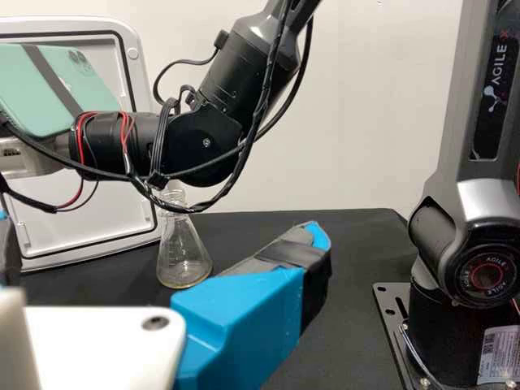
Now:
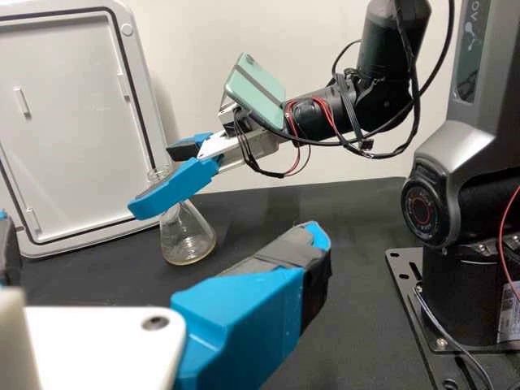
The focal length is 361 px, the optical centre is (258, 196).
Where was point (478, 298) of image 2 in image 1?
[461, 341]
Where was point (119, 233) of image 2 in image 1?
[108, 251]
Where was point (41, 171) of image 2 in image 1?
[35, 186]
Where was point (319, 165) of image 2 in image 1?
[311, 192]
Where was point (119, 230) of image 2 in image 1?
[110, 247]
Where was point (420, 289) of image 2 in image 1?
[406, 327]
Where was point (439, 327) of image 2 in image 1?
[423, 366]
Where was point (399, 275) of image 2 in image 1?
[385, 311]
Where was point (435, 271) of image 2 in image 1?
[422, 312]
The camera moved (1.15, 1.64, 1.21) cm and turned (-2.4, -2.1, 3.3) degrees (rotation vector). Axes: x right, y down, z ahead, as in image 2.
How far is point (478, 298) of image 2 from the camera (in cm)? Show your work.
Match in image 1: (461, 341)
Lens distortion: small
Corrected for the turn = (461, 341) rotated by (2.4, 2.1, -3.3) degrees = (483, 314)
Shift in y = 314 - 298 = 16 px
Pixels from centre = 314 - 196 = 118 px
Depth = (focal length * move down - pixels from centre * move ahead) / shift = (361 * 1.64 - 118 * 1.21) / 16 = (592.04 - 142.78) / 16 = 449.26 / 16 = 28.1 cm
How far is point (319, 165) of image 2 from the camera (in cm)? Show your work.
Match in image 1: (311, 192)
Lens distortion: small
Corrected for the turn = (311, 192) rotated by (2.4, 2.1, -3.3) degrees = (324, 173)
Shift in y = 173 - 165 = 8 px, too small to triangulate
Depth by eye ~ 73.2 cm
